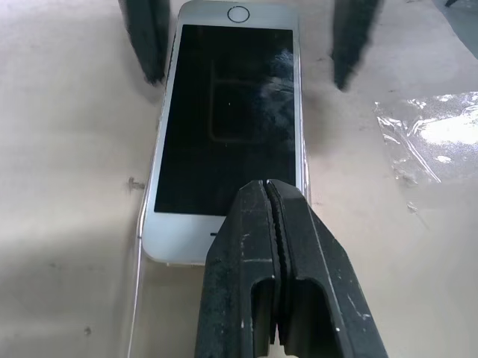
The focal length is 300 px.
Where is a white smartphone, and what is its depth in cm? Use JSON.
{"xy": [229, 133], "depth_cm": 11.1}
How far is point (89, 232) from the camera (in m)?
0.097
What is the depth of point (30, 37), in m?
0.142
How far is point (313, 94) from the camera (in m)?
0.127
